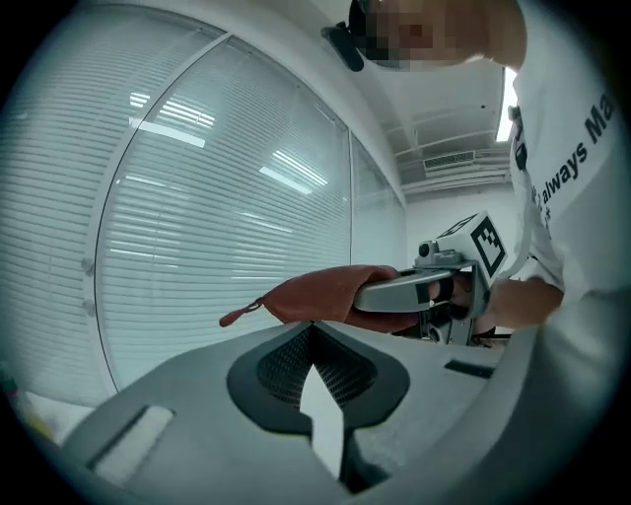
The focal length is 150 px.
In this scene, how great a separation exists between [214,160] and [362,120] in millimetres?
1665

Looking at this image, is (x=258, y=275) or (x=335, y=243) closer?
(x=258, y=275)

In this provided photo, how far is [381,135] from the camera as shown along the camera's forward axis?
1.789 meters

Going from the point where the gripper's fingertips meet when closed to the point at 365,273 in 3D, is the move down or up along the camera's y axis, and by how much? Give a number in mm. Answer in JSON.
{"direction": "up", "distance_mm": 30}

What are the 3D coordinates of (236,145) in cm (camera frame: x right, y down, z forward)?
(-29.8, -39.0, 44.0)

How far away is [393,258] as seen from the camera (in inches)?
68.18

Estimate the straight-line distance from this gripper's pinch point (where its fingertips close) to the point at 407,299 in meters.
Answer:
0.083

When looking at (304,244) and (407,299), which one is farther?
(304,244)

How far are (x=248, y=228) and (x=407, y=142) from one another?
3026mm

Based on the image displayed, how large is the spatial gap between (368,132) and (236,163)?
1.624m

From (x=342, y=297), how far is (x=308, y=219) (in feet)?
1.943

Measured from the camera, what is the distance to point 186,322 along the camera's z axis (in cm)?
32.5

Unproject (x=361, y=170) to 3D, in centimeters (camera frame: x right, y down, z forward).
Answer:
(37.3, -68.6, 114.0)

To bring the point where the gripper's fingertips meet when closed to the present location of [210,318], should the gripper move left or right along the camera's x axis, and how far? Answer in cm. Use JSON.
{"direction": "left", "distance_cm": 33.8}

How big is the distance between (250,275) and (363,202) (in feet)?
3.226

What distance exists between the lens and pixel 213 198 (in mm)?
400

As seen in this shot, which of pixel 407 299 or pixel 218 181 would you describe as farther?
pixel 218 181

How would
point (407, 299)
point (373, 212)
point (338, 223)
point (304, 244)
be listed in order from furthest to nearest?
point (373, 212)
point (338, 223)
point (304, 244)
point (407, 299)

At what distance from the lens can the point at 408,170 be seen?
257.2 cm

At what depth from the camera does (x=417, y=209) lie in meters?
2.665

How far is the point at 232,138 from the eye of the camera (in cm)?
42.5

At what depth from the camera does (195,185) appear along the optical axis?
35.5cm

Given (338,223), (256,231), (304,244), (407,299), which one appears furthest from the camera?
(338,223)

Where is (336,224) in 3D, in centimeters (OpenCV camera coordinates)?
(11.5, -15.7, 85.7)

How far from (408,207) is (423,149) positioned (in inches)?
46.69

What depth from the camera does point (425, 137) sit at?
181.1cm

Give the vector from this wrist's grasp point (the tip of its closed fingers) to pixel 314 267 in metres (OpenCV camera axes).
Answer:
(-0.023, 0.027, 0.605)
